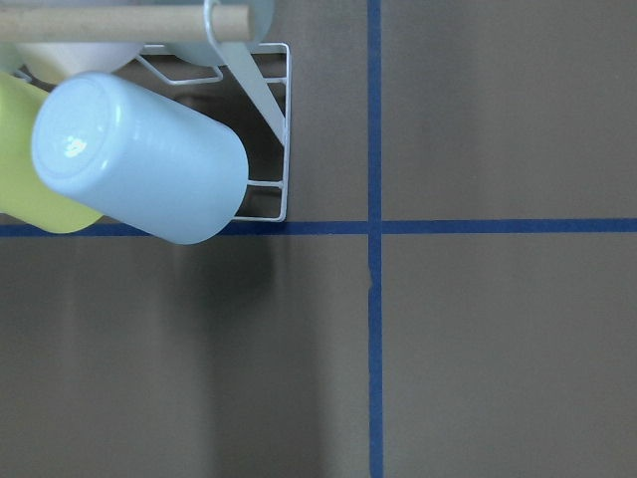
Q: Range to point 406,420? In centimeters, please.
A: 33.3 centimeters from the camera.
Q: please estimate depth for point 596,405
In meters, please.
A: Somewhere near 0.322 meters.
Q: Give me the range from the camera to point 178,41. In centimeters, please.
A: About 18.5 centimeters from the camera.
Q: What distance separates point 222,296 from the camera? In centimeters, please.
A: Maybe 34.7 centimeters.
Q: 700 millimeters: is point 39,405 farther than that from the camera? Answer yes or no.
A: no
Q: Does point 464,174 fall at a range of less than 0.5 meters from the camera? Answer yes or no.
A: yes
